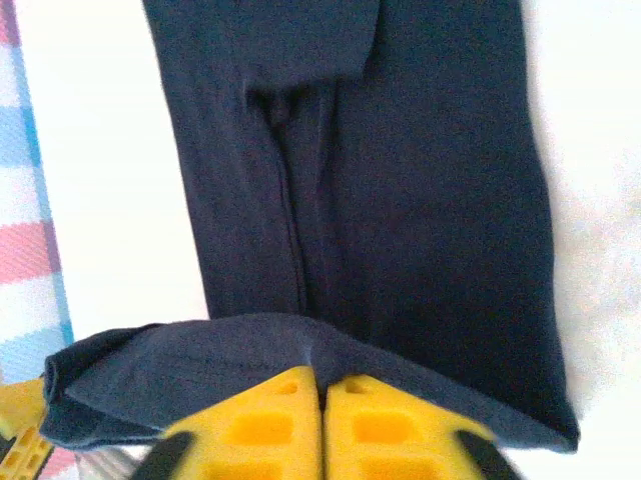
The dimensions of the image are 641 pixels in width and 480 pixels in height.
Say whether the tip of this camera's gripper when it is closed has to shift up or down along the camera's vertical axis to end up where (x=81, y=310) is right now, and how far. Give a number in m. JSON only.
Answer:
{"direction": "down", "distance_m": 0.062}

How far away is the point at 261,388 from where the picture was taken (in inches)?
3.11

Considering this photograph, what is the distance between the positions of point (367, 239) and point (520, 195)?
8.4 centimetres

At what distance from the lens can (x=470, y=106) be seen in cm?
18.4

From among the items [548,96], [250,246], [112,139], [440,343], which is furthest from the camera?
[112,139]

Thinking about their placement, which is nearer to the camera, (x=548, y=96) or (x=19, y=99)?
(x=548, y=96)

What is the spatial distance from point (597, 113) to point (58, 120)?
1.792 feet

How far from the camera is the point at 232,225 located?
0.31m

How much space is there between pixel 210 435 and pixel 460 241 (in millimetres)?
164

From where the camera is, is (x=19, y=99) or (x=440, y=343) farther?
(x=19, y=99)

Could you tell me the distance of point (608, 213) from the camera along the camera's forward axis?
0.534ft

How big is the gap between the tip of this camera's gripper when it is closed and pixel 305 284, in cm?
17.2

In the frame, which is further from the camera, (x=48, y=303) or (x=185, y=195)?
(x=48, y=303)

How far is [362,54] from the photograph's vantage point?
213 millimetres

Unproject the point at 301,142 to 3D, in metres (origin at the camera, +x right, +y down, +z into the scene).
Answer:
(-0.009, -0.063, 0.249)

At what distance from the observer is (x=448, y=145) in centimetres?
19.3

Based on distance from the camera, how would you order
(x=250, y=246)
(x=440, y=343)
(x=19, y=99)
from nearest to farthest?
1. (x=440, y=343)
2. (x=250, y=246)
3. (x=19, y=99)

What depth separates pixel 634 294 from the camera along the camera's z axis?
0.533 feet

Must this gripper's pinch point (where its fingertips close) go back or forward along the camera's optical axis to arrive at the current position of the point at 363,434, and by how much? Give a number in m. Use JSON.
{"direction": "back", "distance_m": 0.022}

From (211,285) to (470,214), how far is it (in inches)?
8.87

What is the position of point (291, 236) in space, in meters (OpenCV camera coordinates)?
(-0.016, -0.003, 0.266)

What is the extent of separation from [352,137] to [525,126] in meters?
0.09

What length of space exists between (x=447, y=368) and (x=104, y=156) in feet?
1.31

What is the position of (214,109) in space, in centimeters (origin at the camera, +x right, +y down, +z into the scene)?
(-7.6, -10.0, 29.7)

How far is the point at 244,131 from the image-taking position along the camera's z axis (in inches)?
11.00

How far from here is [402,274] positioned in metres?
0.22

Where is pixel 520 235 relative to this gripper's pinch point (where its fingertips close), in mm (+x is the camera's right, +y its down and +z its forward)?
(93, -38, 88)
